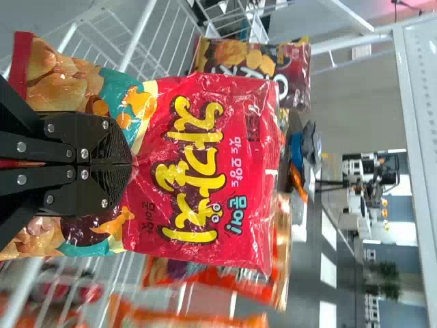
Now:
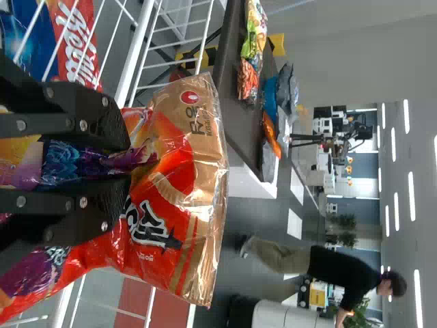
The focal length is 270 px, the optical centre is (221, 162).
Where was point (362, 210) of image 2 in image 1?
[404, 258]
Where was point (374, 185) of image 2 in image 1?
[415, 230]
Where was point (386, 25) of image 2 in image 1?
[396, 87]
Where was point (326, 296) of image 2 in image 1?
out of view
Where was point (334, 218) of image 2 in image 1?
[373, 266]
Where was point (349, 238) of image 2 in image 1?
[392, 289]
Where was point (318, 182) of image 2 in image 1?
[352, 226]
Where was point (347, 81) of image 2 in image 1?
[368, 132]
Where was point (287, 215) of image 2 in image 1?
[320, 260]
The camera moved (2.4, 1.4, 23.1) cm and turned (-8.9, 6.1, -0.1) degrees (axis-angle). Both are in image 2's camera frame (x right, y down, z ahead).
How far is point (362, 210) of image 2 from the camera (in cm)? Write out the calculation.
Same point in image 1: (404, 258)
Lens distortion: small
Without the rotation = (404, 258) rotated by (8.9, -6.1, 0.1) degrees = (358, 209)
Shift in x = 358 - 362 = -4 px, too small to triangulate
Estimated depth ~ 706.7 cm
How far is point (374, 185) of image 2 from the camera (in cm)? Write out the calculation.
Same point in image 1: (415, 230)
Lens distortion: small
Without the rotation = (415, 230) rotated by (8.9, -6.1, 0.1) degrees = (370, 184)
Shift in x = 370 - 374 = -4 px, too small to triangulate
Estimated depth ~ 690.0 cm
